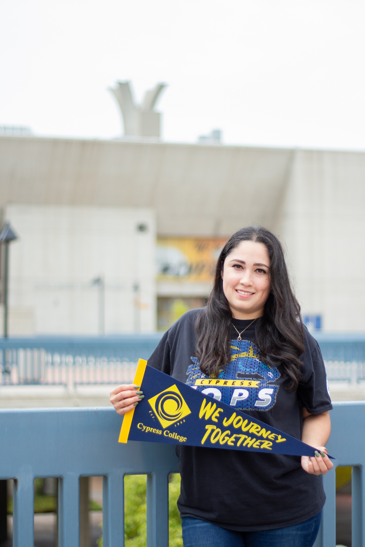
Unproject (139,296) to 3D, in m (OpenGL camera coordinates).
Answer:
(-3.07, -1.61, -36.28)

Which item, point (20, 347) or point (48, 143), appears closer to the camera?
point (20, 347)

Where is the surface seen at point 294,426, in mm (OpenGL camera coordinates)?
(462, -634, -2107)

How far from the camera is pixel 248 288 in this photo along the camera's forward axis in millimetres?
2180

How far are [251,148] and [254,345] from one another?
3406cm

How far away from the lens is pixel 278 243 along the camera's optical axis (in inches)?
88.7

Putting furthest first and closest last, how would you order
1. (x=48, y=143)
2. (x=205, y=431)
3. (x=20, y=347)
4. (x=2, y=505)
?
1. (x=48, y=143)
2. (x=2, y=505)
3. (x=20, y=347)
4. (x=205, y=431)

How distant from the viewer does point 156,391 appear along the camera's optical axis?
2.09 m

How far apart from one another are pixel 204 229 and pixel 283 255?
36.2 metres

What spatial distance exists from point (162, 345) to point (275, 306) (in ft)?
1.74

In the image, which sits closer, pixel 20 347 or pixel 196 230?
pixel 20 347

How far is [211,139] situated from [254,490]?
155ft

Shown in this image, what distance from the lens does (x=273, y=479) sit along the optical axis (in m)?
1.99

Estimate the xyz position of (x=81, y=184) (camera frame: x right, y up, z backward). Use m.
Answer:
(-6.85, 6.08, -34.56)

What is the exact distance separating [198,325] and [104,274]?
112ft

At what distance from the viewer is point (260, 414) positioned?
2055 millimetres

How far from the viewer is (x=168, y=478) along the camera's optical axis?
2.28 meters

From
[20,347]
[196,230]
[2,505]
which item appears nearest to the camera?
[20,347]

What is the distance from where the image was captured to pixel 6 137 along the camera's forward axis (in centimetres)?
3194

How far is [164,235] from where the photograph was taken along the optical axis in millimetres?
38531

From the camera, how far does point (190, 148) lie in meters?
33.9

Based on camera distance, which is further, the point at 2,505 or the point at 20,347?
the point at 2,505

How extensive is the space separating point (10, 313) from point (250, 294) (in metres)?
21.5
